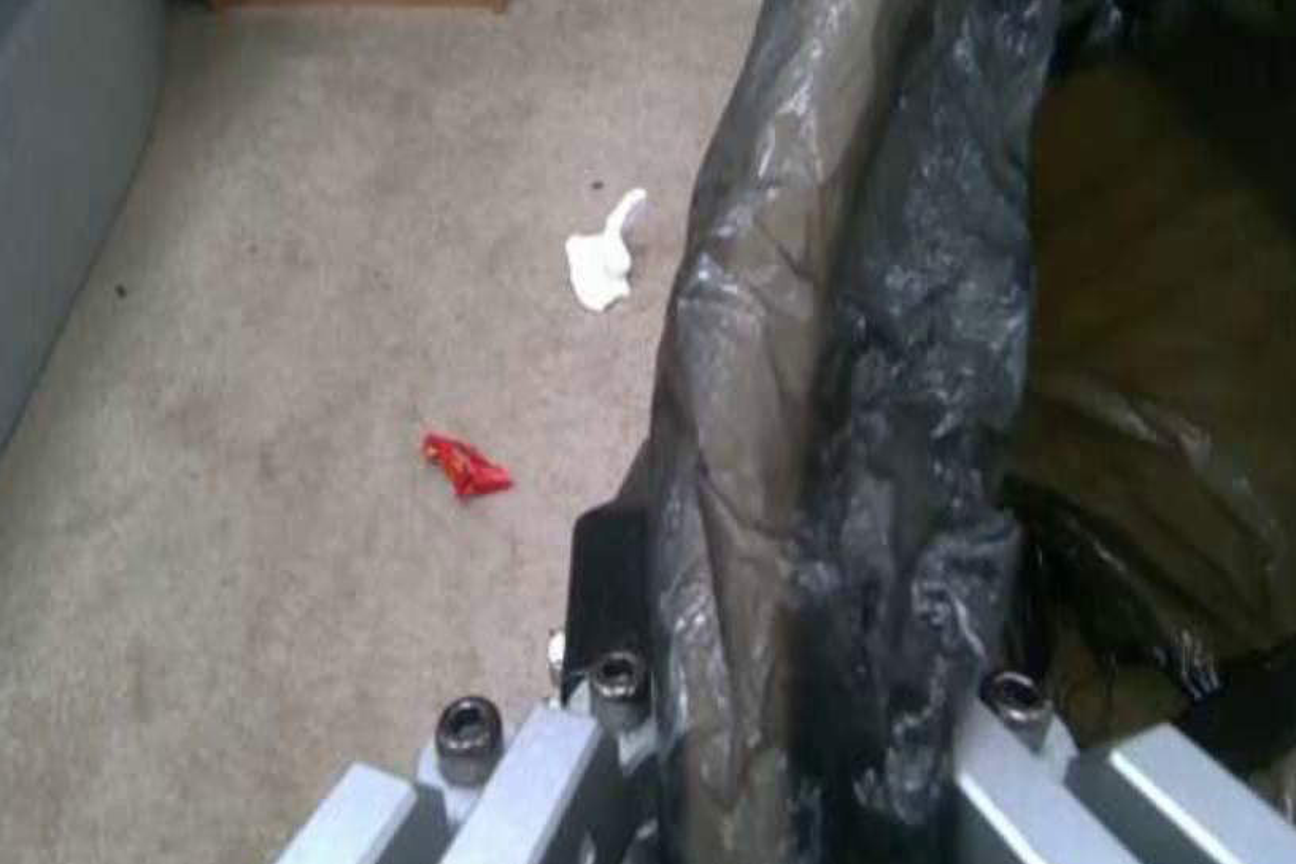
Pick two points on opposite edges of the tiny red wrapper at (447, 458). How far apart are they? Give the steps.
True size ≈ 7.7 cm
Endpoints: (422, 440), (493, 491)
Apparent size = sqrt((493 - 422)^2 + (491 - 440)^2) = 87 px
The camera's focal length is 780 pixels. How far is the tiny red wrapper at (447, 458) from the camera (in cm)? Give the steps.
Depth = focal length * true size / apparent size = 780 * 7.7 / 87 = 69.0 cm
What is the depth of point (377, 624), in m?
0.62
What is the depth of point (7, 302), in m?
0.66
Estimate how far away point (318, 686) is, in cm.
59.0
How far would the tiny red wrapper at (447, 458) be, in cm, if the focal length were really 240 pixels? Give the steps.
Depth = focal length * true size / apparent size = 240 * 7.7 / 87 = 21.2 cm
